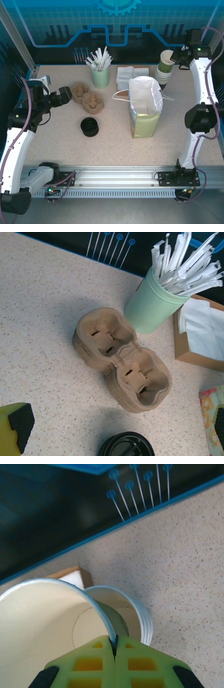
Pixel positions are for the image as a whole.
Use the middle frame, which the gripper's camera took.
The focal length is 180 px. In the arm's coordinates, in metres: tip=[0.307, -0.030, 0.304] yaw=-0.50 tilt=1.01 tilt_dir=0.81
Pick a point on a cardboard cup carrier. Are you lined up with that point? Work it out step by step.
Cardboard cup carrier: at (122, 359)
Spot straight below the gripper: (62, 432)
Error right in the picture ~ 0.079 m
Error up in the picture ~ 0.121 m
Picture right, in the arm's axes = (cos(yaw), sin(yaw)) = (cos(-0.50), sin(-0.50)) = (0.878, -0.479)
Picture up, in the arm's axes = (-sin(yaw), cos(yaw)) = (0.479, 0.878)
Move = error right * picture right + error up * picture up = 0.079 * (0.878, -0.479) + 0.121 * (0.479, 0.878) = (0.127, 0.068) m
Goal = tip + move = (0.307, -0.030) + (0.127, 0.068) = (0.434, 0.038) m
Distance to move = sqrt(0.127**2 + 0.068**2) = 0.144 m
Lined up (within 0.02 m)? 0.144 >= 0.02, so no
